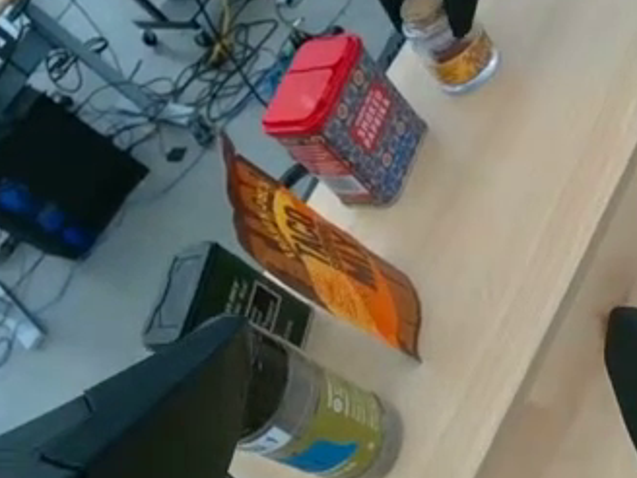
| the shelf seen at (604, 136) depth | 30.3cm |
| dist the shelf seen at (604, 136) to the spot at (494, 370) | 13.0cm |
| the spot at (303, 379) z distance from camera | 24.7cm |
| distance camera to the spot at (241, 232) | 24.3cm |
